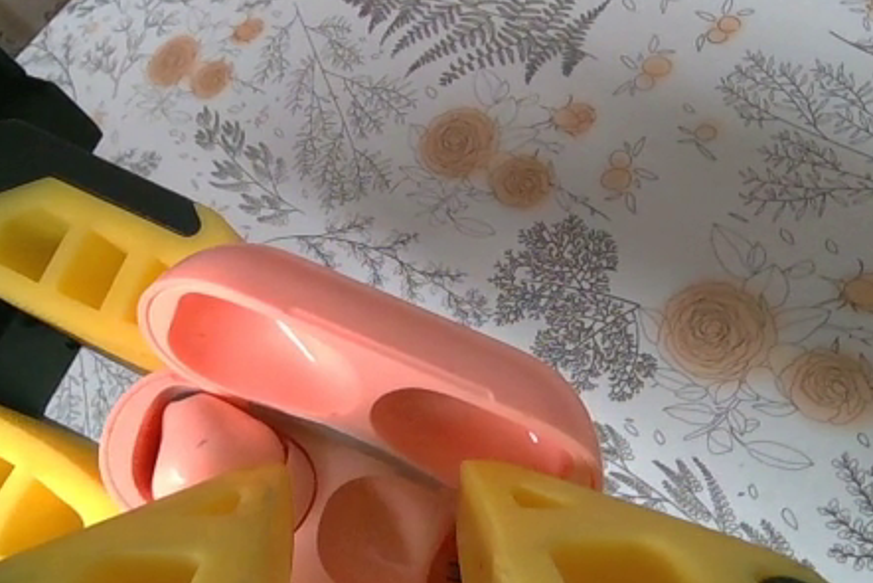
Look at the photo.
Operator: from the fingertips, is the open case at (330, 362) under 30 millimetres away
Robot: Yes.
